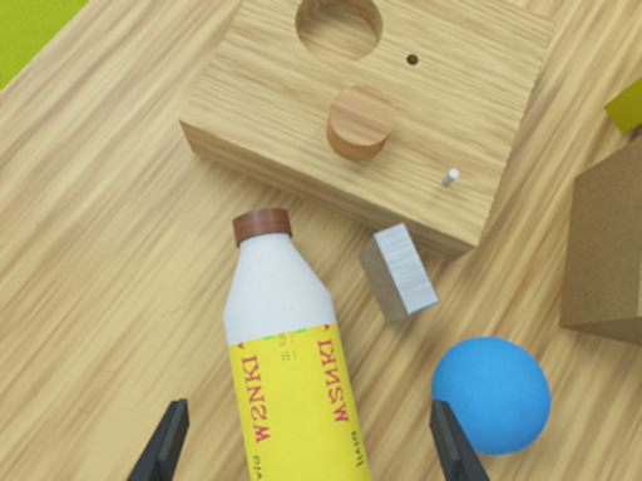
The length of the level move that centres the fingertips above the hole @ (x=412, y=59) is 7 inches.
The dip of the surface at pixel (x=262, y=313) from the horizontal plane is 16°.
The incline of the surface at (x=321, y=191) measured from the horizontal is 90°.
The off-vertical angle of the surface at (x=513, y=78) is 90°.
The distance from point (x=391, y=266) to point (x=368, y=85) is 4 inches.
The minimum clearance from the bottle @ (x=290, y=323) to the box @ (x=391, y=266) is 1 inch.
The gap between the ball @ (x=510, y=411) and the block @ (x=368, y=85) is 2 inches.
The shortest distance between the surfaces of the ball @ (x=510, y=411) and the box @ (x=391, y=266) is 1 inch.
